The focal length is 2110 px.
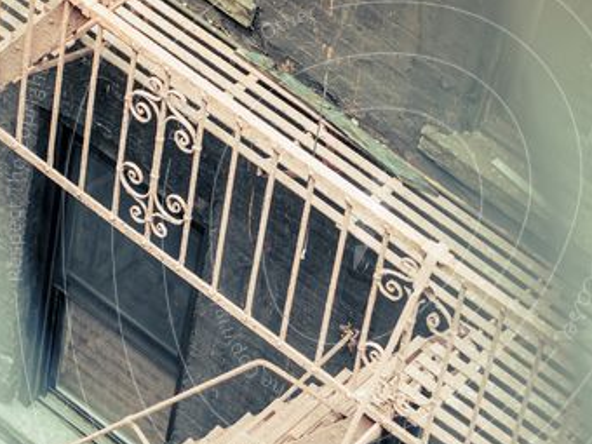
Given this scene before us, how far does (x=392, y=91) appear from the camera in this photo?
8.37m

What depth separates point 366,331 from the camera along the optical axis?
8215 millimetres

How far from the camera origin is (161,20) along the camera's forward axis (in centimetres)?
864

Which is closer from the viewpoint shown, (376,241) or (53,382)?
(376,241)

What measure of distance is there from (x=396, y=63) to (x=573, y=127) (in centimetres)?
78

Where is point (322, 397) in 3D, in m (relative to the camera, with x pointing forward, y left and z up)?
(8.18, -0.10, -0.68)

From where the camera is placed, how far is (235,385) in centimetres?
945

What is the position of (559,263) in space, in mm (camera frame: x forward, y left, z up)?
(8170, -1024, -162)

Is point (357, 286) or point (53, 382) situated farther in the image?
point (53, 382)

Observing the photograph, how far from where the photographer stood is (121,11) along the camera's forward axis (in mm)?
8566

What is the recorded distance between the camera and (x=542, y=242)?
8198 mm

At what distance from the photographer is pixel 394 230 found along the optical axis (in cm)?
757

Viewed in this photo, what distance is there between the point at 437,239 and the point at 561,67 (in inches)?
33.3

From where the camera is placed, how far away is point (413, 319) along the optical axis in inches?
306

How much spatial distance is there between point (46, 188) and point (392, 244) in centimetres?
216

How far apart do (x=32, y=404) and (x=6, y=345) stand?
1.25 feet

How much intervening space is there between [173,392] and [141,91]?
2366 mm

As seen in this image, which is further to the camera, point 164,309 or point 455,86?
point 164,309

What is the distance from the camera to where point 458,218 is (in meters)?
8.31

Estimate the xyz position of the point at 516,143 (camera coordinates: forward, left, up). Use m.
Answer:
(8.15, -0.85, 0.30)

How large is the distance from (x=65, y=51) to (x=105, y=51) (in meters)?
0.29
